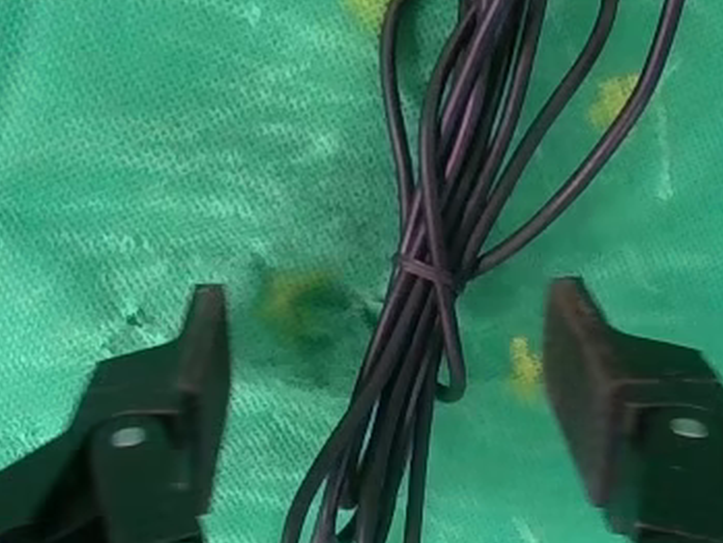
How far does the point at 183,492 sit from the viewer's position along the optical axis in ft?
0.34

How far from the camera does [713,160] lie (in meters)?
0.20

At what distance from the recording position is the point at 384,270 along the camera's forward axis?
0.19 meters

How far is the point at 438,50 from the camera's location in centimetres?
17.7

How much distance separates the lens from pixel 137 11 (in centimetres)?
16.2

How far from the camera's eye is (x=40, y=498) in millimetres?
103

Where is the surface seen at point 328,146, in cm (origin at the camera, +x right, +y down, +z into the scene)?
(-0.7, -2.4, 17.7)

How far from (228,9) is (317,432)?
0.09 m

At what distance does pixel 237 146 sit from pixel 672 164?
0.09 metres

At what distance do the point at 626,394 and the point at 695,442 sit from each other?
13 millimetres

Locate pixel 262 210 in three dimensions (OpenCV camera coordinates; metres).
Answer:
(-0.020, -0.012, 0.177)

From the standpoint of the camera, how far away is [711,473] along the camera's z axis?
0.353 feet

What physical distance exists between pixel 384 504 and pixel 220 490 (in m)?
0.04

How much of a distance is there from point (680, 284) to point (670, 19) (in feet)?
0.19

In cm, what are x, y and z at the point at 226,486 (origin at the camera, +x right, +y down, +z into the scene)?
(-2.9, 4.6, 19.1)

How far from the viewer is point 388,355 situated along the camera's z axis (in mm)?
175

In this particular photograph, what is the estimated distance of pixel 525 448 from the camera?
0.21 meters
